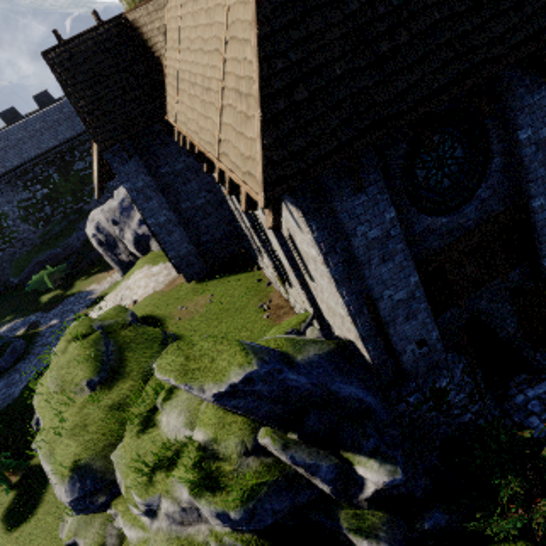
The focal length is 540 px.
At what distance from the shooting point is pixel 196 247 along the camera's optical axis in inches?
863

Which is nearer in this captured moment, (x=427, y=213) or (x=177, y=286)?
(x=427, y=213)

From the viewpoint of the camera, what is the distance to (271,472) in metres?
10.9

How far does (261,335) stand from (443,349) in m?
6.70

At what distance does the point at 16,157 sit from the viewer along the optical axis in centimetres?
4512

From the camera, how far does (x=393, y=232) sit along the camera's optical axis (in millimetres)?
9965

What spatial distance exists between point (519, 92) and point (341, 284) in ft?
15.6

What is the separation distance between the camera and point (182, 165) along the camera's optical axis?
67.9ft

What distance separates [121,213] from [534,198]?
72.2 feet

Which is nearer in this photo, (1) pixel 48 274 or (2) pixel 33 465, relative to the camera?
(2) pixel 33 465

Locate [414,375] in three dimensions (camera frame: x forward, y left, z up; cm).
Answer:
(1138, -308, -222)

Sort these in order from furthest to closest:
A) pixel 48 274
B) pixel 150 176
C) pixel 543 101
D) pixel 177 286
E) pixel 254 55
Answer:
1. pixel 48 274
2. pixel 177 286
3. pixel 150 176
4. pixel 543 101
5. pixel 254 55

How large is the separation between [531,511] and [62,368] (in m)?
14.5

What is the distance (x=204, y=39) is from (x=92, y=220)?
1902 centimetres

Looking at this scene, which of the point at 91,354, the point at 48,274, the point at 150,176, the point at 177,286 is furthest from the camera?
the point at 48,274

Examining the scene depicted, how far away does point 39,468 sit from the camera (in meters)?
23.4

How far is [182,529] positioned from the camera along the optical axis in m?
12.2

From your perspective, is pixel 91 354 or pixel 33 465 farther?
pixel 33 465

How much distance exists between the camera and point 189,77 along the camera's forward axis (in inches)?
588

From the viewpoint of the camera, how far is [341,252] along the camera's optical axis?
1002 centimetres

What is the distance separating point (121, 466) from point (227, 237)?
34.7 feet

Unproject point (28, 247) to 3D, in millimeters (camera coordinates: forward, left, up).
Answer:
(48167, 20183, 1928)

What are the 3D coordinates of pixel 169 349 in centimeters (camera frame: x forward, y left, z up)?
(1176, 214, -166)
